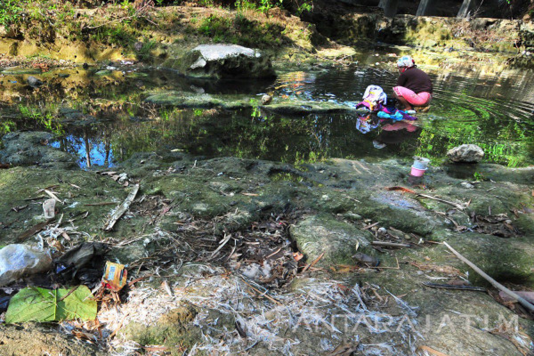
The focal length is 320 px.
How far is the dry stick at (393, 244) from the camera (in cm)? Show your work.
Edge pixels: (371, 243), (409, 246)
True span ≈ 29.3 cm
Span in pixels = √((409 - 371)² + (246 - 243)²) = 38 px
Depth = focal length × true span / span in pixels = 320 × 29.3 / 38 = 246.7 cm
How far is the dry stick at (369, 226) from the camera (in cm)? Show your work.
Edge pixels: (362, 229), (378, 222)
True span ≈ 15.0 cm
Span in pixels = √((378 - 362)² + (229 - 222)²) = 17 px
Depth = focal length × true span / span in pixels = 320 × 15.0 / 17 = 282.4 cm
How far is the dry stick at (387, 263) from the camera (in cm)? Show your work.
Edge pixels: (372, 265), (400, 264)
True span ≈ 18.6 cm
Span in pixels = √((400 - 372)² + (265 - 264)²) = 28 px
Depth = focal length × true span / span in pixels = 320 × 18.6 / 28 = 212.6 cm
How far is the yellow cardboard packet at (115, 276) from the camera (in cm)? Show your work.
Edge pixels: (114, 262), (114, 291)
True span ≈ 16.4 cm
Span in pixels = 291 - 262 = 29 px
Depth = focal length × true span / span in pixels = 320 × 16.4 / 29 = 181.0 cm
